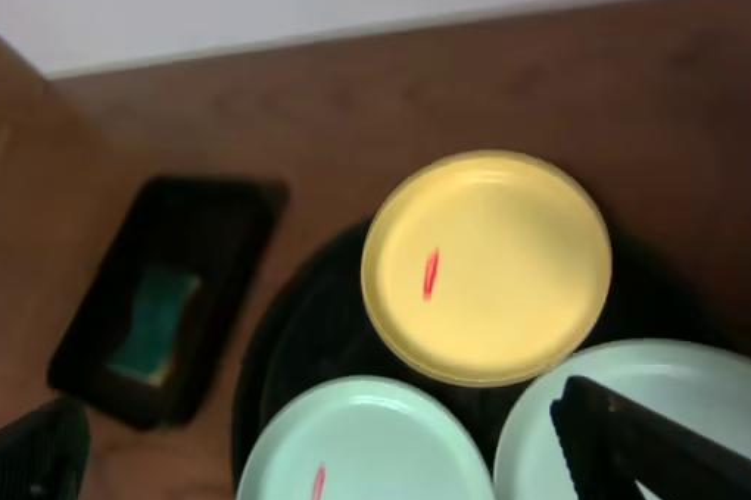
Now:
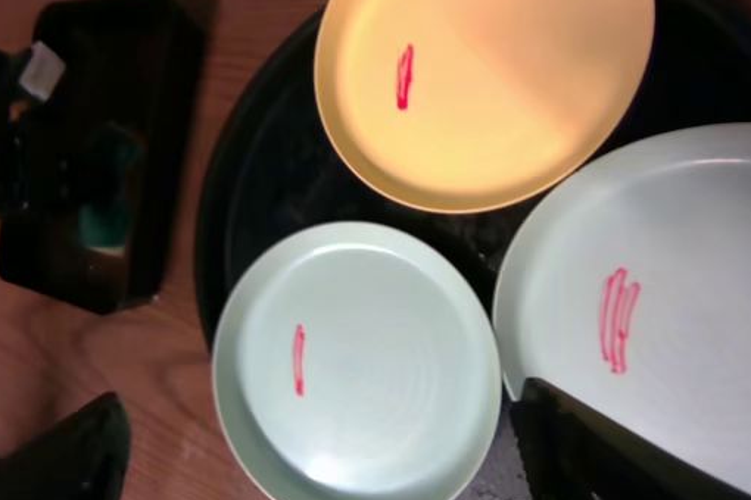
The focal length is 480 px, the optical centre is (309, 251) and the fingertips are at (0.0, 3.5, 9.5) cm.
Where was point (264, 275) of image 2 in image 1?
[297, 416]
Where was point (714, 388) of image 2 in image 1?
out of view
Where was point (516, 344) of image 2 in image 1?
out of view
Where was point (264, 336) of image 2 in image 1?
[288, 472]
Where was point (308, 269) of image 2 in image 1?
[335, 417]
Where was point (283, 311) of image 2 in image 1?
[308, 450]
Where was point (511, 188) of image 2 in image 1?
[511, 368]
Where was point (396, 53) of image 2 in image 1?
[426, 255]
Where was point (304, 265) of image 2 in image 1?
[332, 412]
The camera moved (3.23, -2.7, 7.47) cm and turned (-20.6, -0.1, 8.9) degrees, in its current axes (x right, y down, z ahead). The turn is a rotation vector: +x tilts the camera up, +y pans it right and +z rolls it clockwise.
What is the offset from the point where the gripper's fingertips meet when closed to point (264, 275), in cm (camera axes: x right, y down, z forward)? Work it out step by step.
In image 1: (297, 416)
Lens distortion: small
Corrected for the turn = (297, 416) rotated by (20.6, 0.1, -8.9) degrees = (310, 238)
Parallax in x = 310 − 264 = 46 px
Pixels from centre = 310 − 309 = 1 px
Depth = (focal length × move right − pixels from centre × move ahead) ÷ parallax = (480 × 3.23 − 1 × 7.47) ÷ 46 = (1550.4 − 7.47) ÷ 46 = 1542.93 ÷ 46 = 33.5 cm
Right of the camera = (x − centre x) × depth ÷ focal length = (264 − 309) × 33.5 ÷ 480 = -3.1 cm
Down from the camera = (y − centre y) × depth ÷ focal length = (275 − 251) × 33.5 ÷ 480 = 1.7 cm
Offset = (right, down, depth) − fingertips = (-3.1, 1.7, 33.5) − (0.0, 3.5, 9.5) = (-3.1, -1.8, 24.0) cm
Between the fingers? no
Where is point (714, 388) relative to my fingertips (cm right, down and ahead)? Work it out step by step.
In image 1: out of view, so can't triangulate
Depth ≈ 22.4 cm
Right of the camera ≈ 19.2 cm
Down from the camera ≈ 6.5 cm
Offset = (right, down, depth) − fingertips = (19.2, 6.5, 22.4) − (0.0, 3.5, 9.5) = (19.2, 3.0, 12.9) cm
Between the fingers? no
